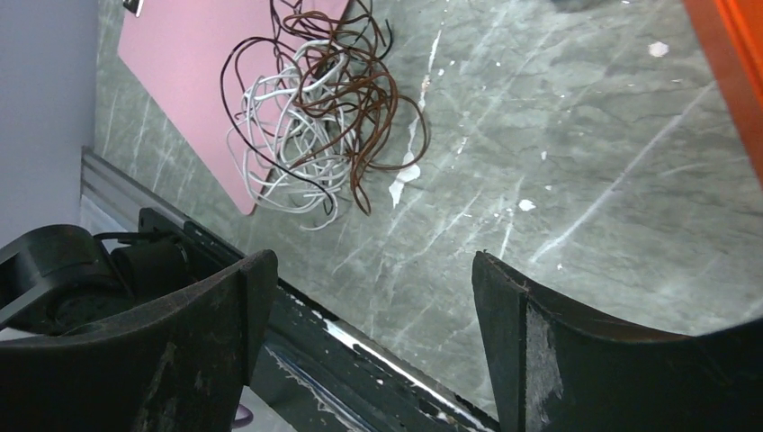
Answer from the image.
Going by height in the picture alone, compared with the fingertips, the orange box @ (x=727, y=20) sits higher.
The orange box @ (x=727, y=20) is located 17.5 centimeters from the end effector's fingertips.
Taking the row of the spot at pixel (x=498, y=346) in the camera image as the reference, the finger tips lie above it.
